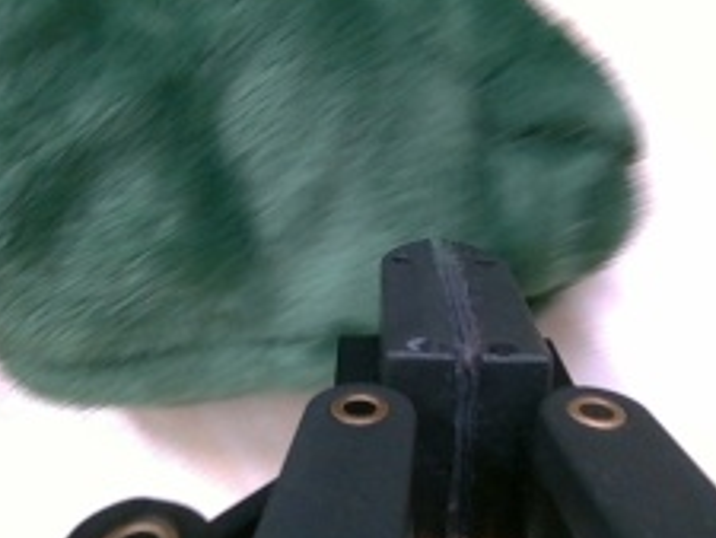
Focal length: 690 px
Question: If I'm looking through this camera, how far away is the point at (173, 342) in meters? Reply in plain English.
Answer: 0.137 m from the camera.

Question: Which object has the greater depth, the point at (138, 456) or the plush at (221, 183)? Reply in plain English.
Answer: My answer is the point at (138, 456).

Question: Estimate depth: the point at (688, 329). Measure in meters. Reply in plain English.
Answer: 0.154 m, roughly.

Question: How far does the camera sit from the point at (291, 132) in meters? Reply in plain English.
Answer: The camera is 0.130 m from the point at (291, 132).

